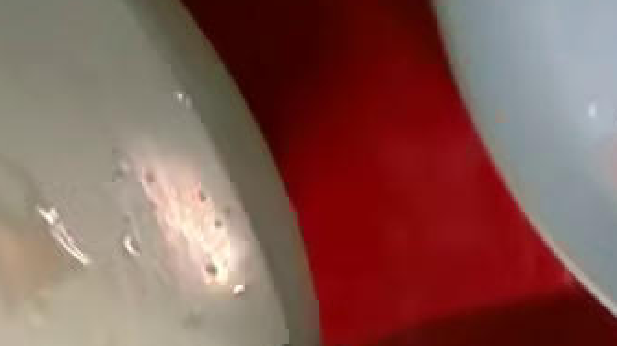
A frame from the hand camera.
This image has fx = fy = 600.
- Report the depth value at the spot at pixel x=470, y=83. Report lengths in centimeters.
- Seen from the camera, the spot at pixel x=470, y=83 lies at a depth of 10.7 cm.
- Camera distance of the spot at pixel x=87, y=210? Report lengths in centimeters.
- From the lens, the spot at pixel x=87, y=210 is about 14.0 cm away.
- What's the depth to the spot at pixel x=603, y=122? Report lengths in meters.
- The spot at pixel x=603, y=122 has a depth from the camera of 0.105 m.
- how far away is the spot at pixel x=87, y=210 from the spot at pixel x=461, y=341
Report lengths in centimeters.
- The segment joining the spot at pixel x=461, y=341 and the spot at pixel x=87, y=210 has a length of 8.9 cm.
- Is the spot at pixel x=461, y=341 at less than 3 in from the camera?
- No.
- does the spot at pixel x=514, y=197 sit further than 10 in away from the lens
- No.
